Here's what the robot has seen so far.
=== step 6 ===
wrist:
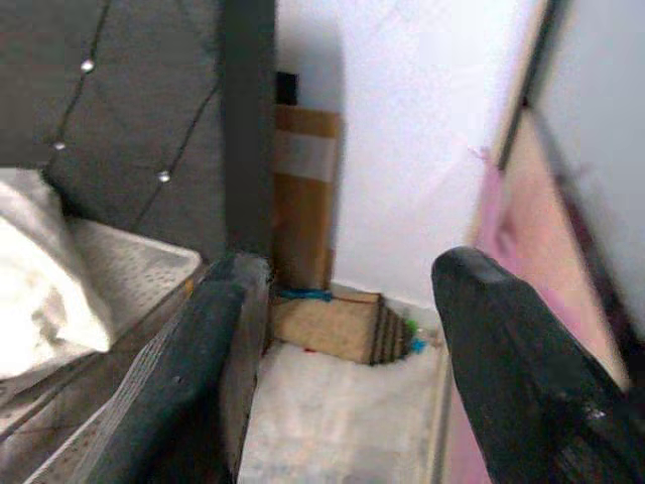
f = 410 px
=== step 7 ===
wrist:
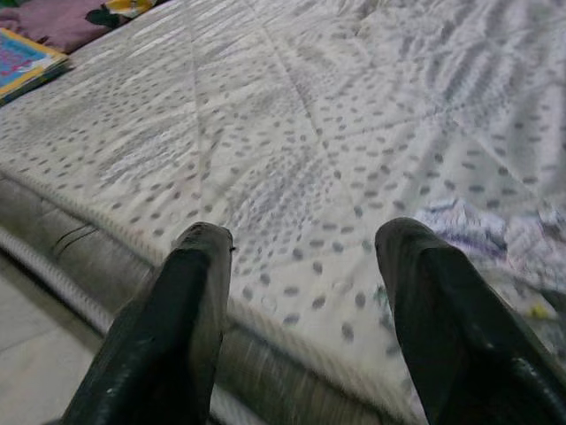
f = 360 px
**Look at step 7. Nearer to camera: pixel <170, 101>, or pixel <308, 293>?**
Pixel <308, 293>.

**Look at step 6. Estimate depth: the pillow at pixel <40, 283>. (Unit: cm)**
52.6 cm.

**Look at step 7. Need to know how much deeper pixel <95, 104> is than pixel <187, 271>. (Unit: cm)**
35.6 cm.

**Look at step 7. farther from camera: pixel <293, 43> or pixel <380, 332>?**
Pixel <293, 43>.

